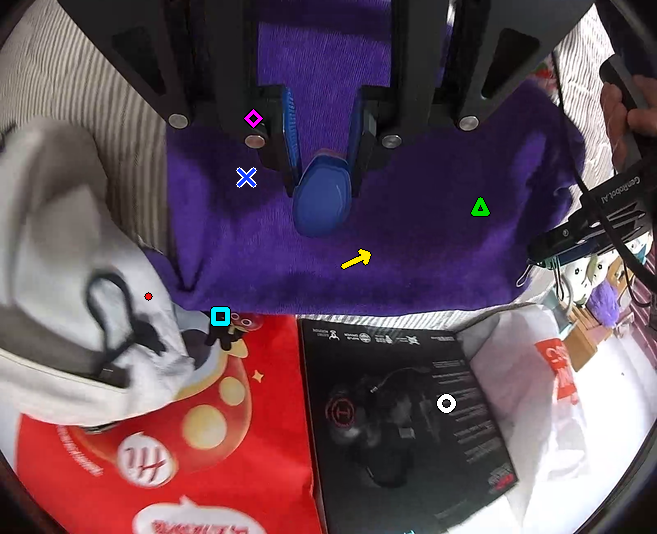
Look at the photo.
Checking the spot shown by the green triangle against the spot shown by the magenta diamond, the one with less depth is the spot shown by the magenta diamond.
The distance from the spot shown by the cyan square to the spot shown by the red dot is 8.2 centimeters.
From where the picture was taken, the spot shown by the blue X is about 15.2 centimeters away.
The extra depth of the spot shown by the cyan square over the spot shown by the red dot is 7.6 centimeters.
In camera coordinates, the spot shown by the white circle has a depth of 19.8 centimeters.
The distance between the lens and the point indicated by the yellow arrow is 20.0 centimeters.
